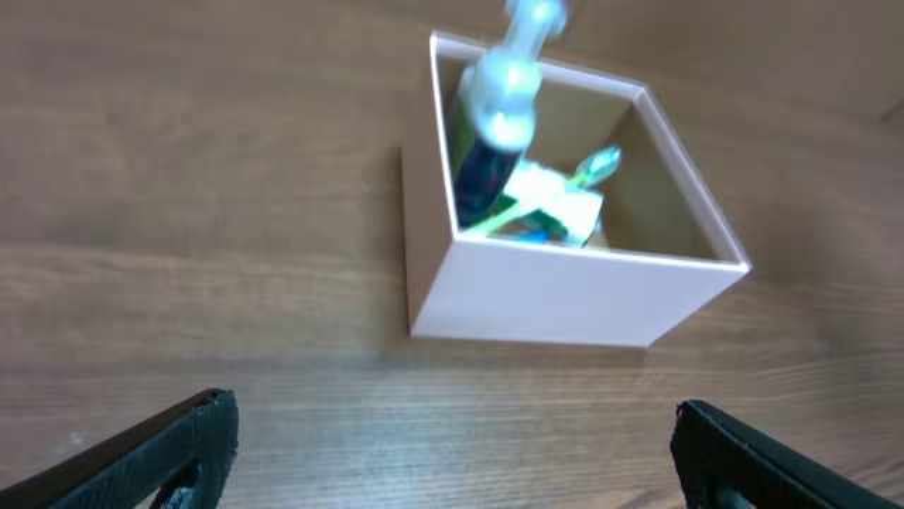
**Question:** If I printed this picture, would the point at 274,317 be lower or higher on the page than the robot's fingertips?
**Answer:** higher

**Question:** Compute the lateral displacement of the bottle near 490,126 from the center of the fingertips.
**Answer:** right: 2.3 cm

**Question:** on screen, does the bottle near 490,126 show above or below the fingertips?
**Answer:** above

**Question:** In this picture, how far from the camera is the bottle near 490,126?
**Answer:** 28.4 cm

